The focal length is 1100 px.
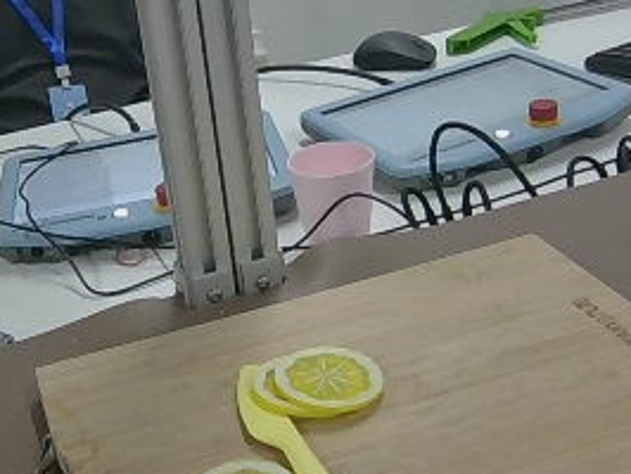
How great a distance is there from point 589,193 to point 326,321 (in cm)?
25.7

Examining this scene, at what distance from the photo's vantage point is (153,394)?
601 mm

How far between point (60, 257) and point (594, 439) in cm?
60.7

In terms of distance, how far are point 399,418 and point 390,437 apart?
0.61 inches

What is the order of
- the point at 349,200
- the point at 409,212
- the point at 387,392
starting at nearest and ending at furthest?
the point at 387,392 < the point at 409,212 < the point at 349,200

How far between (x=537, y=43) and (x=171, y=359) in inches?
36.50

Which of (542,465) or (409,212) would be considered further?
(409,212)

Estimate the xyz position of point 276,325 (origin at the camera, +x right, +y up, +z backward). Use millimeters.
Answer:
(-23, -52, -651)

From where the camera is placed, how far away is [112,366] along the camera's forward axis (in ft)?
2.06

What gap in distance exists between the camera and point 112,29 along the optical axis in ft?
5.29

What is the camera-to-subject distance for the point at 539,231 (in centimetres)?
76.1

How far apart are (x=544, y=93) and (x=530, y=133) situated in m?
0.11

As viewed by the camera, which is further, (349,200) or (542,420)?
(349,200)

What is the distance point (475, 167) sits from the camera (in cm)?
109.0

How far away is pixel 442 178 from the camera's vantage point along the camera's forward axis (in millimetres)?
1072

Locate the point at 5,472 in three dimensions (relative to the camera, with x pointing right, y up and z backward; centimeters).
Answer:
(-16.3, -12.5, -57.9)

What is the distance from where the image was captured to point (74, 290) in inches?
37.92

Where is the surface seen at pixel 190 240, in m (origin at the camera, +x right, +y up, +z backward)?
(-0.077, -0.002, -0.681)

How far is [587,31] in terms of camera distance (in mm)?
1443

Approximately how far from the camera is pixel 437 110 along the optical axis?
46.42 inches

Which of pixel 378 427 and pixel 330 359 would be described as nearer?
pixel 378 427

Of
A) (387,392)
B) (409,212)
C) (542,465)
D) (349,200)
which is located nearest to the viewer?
(542,465)

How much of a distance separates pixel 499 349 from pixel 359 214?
1.159 feet
